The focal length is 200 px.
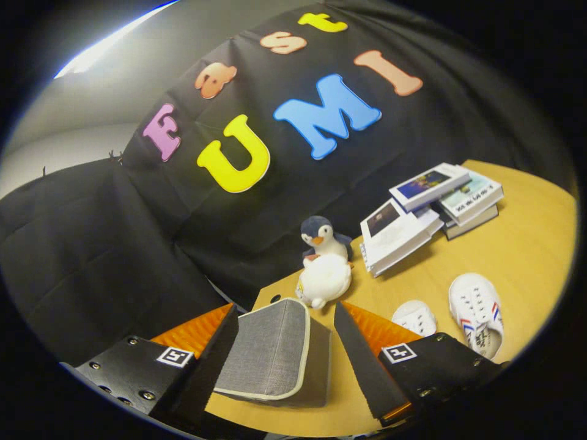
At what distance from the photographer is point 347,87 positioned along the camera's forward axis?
0.614 meters

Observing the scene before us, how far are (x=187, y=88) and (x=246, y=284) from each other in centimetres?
128.4

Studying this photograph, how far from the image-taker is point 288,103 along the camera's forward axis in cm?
68.9

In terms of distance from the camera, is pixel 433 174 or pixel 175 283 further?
pixel 175 283

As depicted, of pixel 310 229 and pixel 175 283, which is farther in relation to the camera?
pixel 175 283

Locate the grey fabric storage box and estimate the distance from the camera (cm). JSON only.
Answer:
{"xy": [272, 357], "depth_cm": 23.2}

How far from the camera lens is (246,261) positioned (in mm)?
986

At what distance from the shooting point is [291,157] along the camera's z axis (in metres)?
0.774

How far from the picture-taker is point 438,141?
2.013ft

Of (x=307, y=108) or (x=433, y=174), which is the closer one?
(x=433, y=174)

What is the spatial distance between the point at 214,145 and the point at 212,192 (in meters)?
0.259

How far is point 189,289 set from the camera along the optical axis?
0.892 metres

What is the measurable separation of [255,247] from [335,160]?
0.578 meters

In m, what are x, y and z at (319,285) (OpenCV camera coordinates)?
(0.069, 0.195, 0.497)

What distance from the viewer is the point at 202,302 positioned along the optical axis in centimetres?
89.9

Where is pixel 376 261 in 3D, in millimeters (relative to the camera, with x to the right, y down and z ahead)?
(198, 110, 441)

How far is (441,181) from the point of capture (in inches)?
18.27

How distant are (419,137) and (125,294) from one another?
1.465m

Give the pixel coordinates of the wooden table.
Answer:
(524, 256)

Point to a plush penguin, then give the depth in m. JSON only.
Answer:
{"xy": [316, 232], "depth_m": 0.601}
